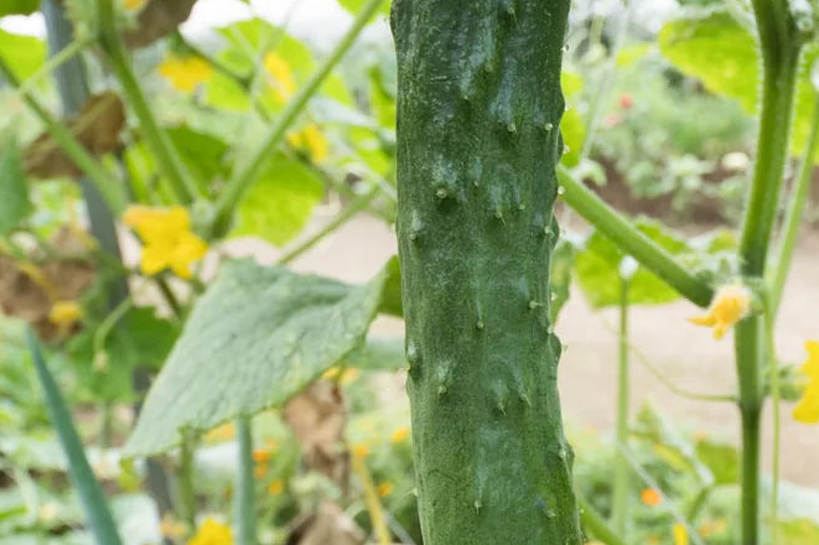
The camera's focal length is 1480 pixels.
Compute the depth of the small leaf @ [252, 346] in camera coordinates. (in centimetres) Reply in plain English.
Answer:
The range from the camera to the small leaf @ [252, 346] is 30.8cm.
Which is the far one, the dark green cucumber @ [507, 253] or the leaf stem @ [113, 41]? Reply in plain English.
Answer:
Given the dark green cucumber @ [507, 253] and the leaf stem @ [113, 41], the farther one from the lens is the leaf stem.
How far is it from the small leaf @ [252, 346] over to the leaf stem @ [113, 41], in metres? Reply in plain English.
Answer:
The distance of the small leaf @ [252, 346] from the leaf stem @ [113, 41] is about 0.171m.
